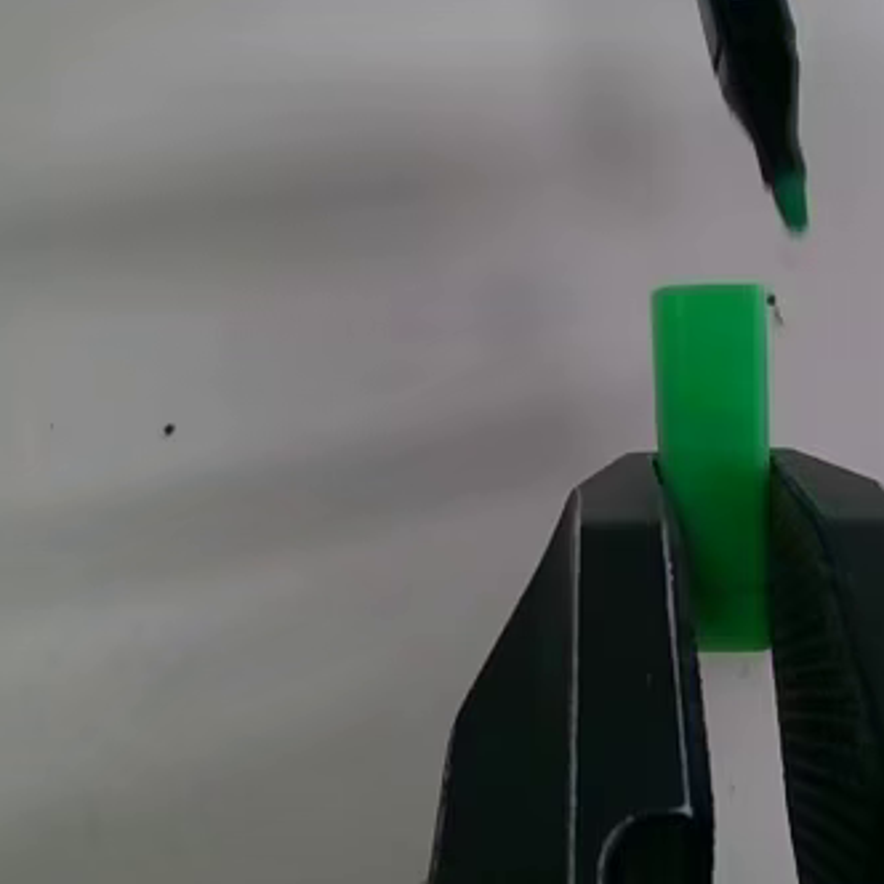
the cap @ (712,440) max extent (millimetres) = 33
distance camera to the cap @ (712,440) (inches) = 3.7
